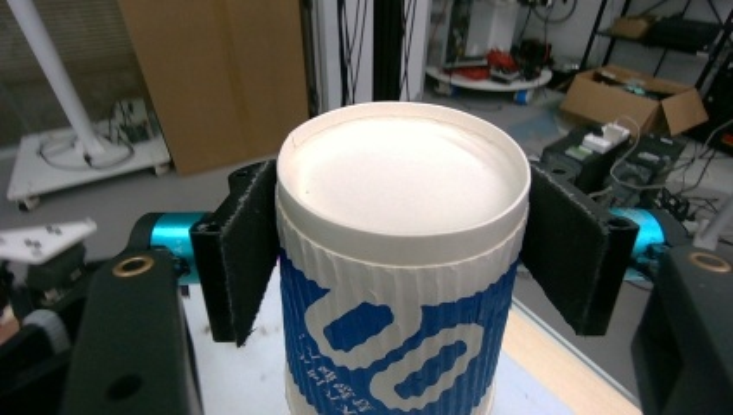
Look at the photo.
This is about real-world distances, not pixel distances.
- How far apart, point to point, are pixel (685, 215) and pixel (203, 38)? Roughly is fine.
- Around 225 cm
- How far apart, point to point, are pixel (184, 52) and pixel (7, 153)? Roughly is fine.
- Around 139 cm
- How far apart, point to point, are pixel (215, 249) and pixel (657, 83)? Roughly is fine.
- Around 290 cm
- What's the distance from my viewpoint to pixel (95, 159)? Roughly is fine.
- Around 192 cm
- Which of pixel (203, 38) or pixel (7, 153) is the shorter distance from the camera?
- Pixel (203, 38)
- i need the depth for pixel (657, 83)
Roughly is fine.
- Around 224 cm
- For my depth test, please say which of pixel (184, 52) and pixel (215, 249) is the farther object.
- Pixel (184, 52)
